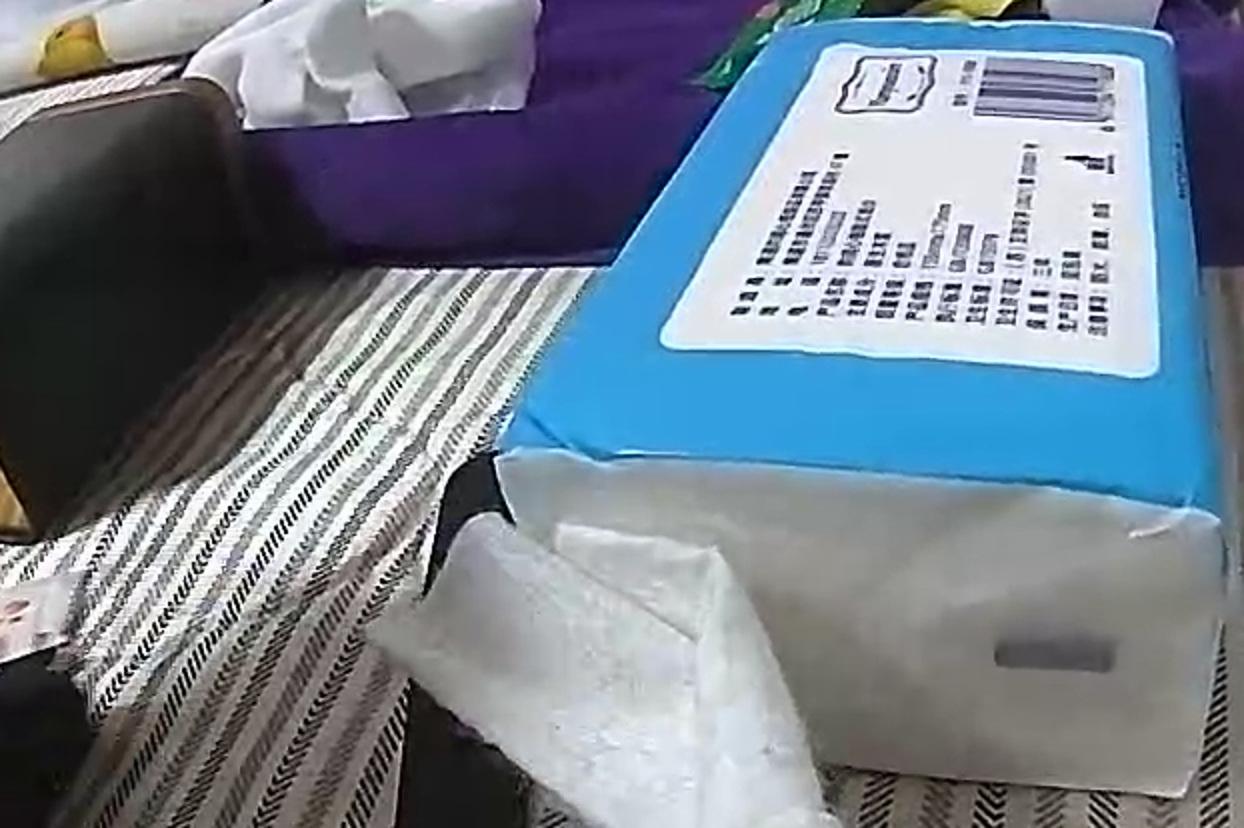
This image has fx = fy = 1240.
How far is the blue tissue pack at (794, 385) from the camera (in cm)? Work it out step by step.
Actual size ≈ 8.7 cm
Edge pixels: (534, 367), (1216, 416)
Size in the image = √((1216 - 534)² + (416 - 367)²) = 684 px
Depth = focal length × actual size / size in the image = 1240 × 8.7 / 684 = 15.8 cm
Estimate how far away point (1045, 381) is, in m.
0.143
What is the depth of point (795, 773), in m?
0.122
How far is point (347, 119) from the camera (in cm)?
32.6
